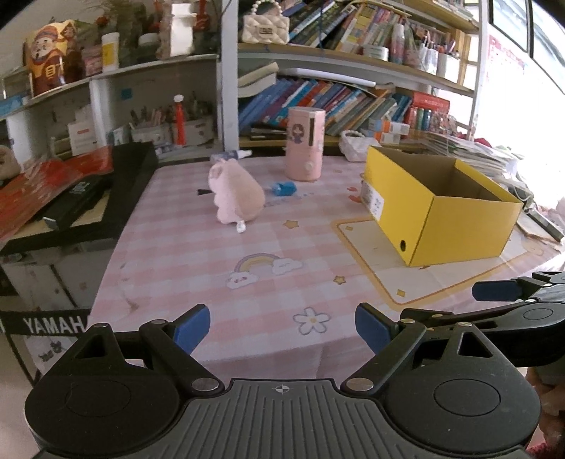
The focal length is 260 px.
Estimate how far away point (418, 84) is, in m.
0.900
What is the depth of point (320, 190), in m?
0.547
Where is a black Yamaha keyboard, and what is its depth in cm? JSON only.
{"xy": [129, 183], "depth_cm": 48.6}
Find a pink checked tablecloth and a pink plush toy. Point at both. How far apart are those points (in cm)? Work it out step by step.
Pink checked tablecloth: at (219, 275), depth ≈ 32.8 cm
Pink plush toy: at (235, 193), depth ≈ 39.1 cm
Offset across the image ≈ 11.7 cm
Depth offset = 39.1 − 32.8 = 6.3 cm
Total distance = √(offset across the image² + depth offset²) = √(11.7² + 6.3²) = 13.3 cm
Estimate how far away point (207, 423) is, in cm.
4.6
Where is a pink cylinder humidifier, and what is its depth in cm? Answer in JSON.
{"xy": [304, 143], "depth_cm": 52.8}
